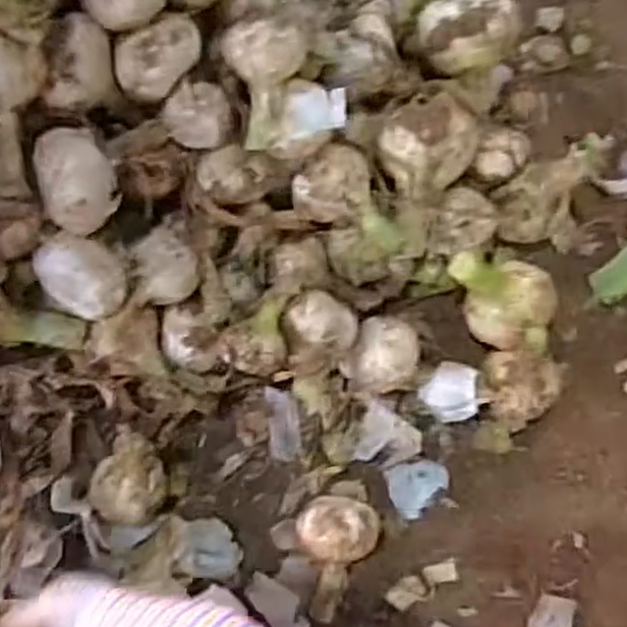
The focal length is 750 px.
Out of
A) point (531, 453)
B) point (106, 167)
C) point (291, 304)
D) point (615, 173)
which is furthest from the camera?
point (615, 173)

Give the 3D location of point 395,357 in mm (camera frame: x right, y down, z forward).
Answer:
(55, 30, 508)

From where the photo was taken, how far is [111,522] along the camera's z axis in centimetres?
47.5

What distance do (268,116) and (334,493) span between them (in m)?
0.259

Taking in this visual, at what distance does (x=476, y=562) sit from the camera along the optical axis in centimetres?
53.8

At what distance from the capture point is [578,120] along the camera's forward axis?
62.0 cm

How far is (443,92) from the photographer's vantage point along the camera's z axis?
54.1 cm

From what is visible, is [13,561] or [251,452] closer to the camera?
[13,561]

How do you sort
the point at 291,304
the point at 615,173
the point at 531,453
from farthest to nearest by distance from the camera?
the point at 615,173
the point at 531,453
the point at 291,304

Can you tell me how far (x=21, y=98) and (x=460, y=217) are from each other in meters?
0.295

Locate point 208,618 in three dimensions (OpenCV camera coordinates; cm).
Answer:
(-3.5, 10.1, 24.4)

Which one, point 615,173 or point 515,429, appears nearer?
point 515,429

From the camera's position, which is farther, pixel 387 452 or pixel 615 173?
pixel 615 173

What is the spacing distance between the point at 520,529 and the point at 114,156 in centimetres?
38.1

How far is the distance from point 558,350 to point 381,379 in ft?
0.510

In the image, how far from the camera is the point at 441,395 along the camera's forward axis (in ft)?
1.733

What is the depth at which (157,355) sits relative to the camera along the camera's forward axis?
0.509 meters

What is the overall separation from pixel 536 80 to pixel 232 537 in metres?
0.426

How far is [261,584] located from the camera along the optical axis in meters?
0.497

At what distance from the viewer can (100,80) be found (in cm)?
43.8

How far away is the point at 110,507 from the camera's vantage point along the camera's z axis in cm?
47.1

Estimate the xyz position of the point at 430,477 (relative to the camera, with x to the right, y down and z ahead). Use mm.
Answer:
(83, 118, 541)
